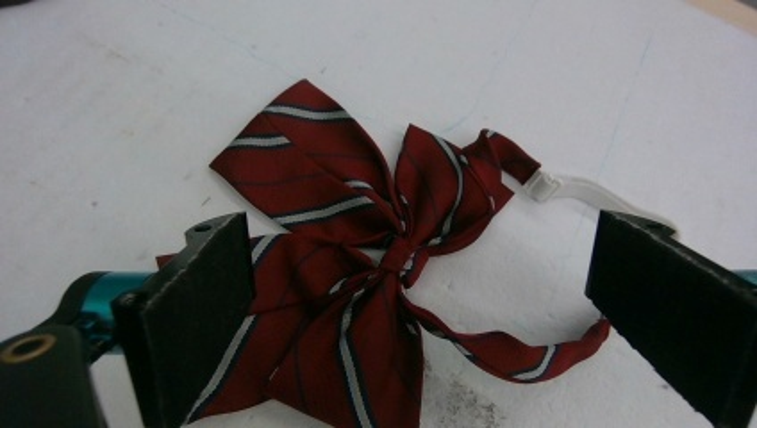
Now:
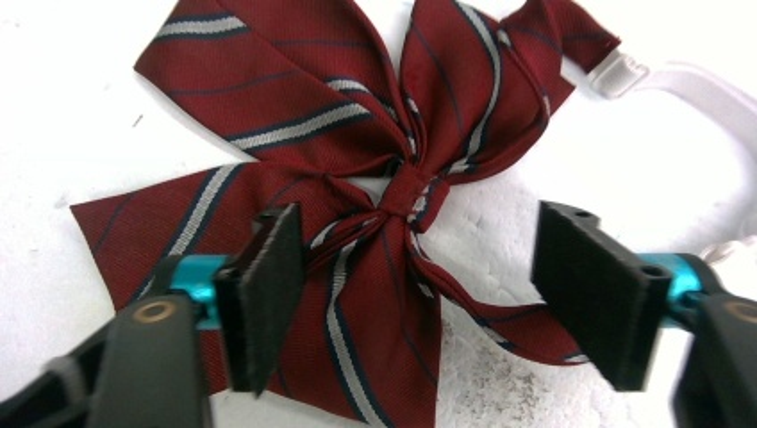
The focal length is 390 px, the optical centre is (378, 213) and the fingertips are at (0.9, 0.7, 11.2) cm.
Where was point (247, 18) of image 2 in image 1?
[291, 137]
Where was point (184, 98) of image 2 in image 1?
[244, 188]
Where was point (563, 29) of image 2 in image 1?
[501, 155]
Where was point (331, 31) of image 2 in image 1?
[348, 149]
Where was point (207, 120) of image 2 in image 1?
[259, 203]
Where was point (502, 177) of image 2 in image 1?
[465, 253]
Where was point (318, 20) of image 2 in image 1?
[340, 141]
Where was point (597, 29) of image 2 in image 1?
[525, 157]
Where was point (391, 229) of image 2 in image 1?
[387, 282]
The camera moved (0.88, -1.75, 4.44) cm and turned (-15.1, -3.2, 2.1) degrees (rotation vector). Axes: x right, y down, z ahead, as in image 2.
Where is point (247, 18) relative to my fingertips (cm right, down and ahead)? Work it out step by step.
Match in image 1: (291, 137)
Lens distortion: small
Corrected for the turn = (291, 137) rotated by (15.1, 3.2, -2.1) degrees = (302, 27)
Shift in x = 302 - 247 = 55 px
Pixels from centre = 302 - 378 = -76 px
Depth = (focal length · move right - pixels from centre · move ahead) / shift = (390 · 0.88 - (-76) · 4.44) / 55 = (343.2 - (-337.44)) / 55 = 680.64 / 55 = 12.4 cm
Right of the camera = (x - centre x) · depth / focal length = (247 - 378) · 12.4 / 390 = -4.2 cm
Down from the camera = (y - centre y) · depth / focal length = (18 - 213) · 12.4 / 390 = -6.2 cm
From the fingertips = (right, down, depth) - fingertips = (-4.2, -6.2, 12.4) - (0.9, 0.7, 11.2) = (-5.1, -6.9, 1.2) cm
Is that point where the fingertips would close? no
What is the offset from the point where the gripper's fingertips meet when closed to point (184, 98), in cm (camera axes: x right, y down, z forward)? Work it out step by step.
Match in image 1: (244, 188)
Lens distortion: small
Corrected for the turn = (244, 188) rotated by (15.1, 3.2, -2.1) degrees = (259, 87)
Shift in x = 259 - 184 = 75 px
Pixels from centre = 259 - 378 = -119 px
Depth = (focal length · move right - pixels from centre · move ahead) / shift = (390 · 0.88 - (-119) · 4.44) / 75 = (343.2 - (-528.36)) / 75 = 871.56 / 75 = 11.6 cm
Right of the camera = (x - centre x) · depth / focal length = (184 - 378) · 11.6 / 390 = -5.8 cm
Down from the camera = (y - centre y) · depth / focal length = (98 - 213) · 11.6 / 390 = -3.4 cm
From the fingertips = (right, down, depth) - fingertips = (-5.8, -3.4, 11.6) - (0.9, 0.7, 11.2) = (-6.7, -4.1, 0.4) cm
Is that point where the fingertips would close? no
